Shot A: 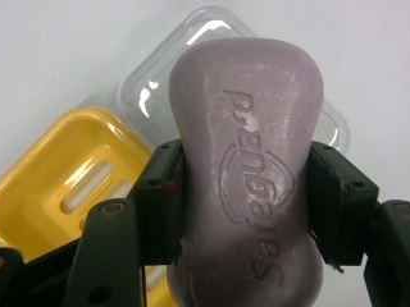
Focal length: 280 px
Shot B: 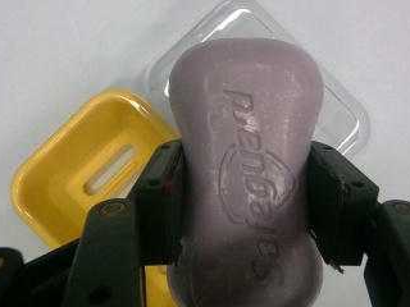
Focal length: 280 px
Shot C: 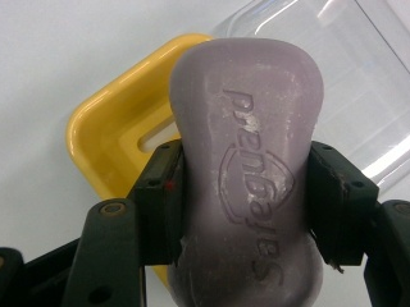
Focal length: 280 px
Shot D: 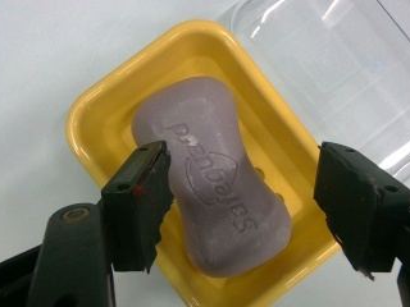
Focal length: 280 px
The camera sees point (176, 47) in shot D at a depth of 13.5 centimeters.
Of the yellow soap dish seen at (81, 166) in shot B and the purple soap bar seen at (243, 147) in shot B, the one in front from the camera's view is the purple soap bar.
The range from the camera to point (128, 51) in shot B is 19.3 centimeters.
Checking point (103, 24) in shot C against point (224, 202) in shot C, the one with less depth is point (224, 202) in shot C.
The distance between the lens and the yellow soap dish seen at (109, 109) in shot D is 14.2 centimeters.
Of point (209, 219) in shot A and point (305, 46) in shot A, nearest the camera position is point (209, 219) in shot A.
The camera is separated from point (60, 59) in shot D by 16.9 centimeters.
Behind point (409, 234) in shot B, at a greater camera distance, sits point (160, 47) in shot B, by 13.4 centimeters.
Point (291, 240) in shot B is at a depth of 7.9 centimeters.
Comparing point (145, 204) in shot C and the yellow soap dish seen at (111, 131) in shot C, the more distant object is the yellow soap dish seen at (111, 131) in shot C.
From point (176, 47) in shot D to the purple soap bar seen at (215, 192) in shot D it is 7.2 centimeters.
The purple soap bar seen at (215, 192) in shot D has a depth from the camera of 12.0 centimeters.
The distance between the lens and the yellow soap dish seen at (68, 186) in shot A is 17.9 centimeters.
